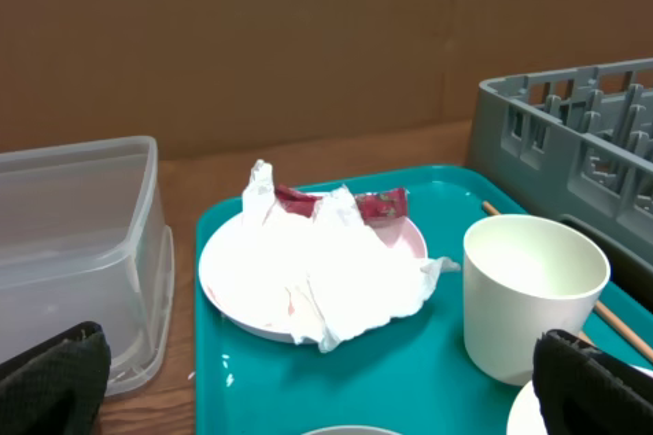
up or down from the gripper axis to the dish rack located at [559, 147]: down
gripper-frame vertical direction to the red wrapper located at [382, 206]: down
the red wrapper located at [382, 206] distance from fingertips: 30.3 centimetres
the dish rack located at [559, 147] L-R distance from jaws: right 20.5 centimetres
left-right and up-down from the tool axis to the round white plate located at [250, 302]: left 5.6 centimetres, down 15.5 centimetres
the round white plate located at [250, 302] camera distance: 34.1 centimetres
